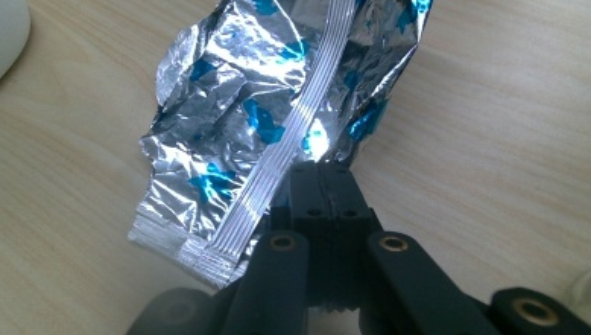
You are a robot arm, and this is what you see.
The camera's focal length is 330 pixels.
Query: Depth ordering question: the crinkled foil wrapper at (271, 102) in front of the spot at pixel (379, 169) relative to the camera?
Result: Yes
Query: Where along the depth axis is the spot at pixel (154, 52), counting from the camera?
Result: About 6.0 inches.
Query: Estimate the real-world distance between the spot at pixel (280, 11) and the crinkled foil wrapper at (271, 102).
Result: That's roughly 1.4 inches.
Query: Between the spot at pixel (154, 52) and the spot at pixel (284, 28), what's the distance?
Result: Around 2.9 inches, point to point.
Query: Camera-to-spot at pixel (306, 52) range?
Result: Roughly 4.4 inches from the viewpoint.
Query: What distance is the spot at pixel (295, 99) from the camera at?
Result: Close to 4.2 inches.
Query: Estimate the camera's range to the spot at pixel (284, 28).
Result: Estimated at 4.4 inches.
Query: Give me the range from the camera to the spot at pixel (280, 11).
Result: The depth is 4.5 inches.
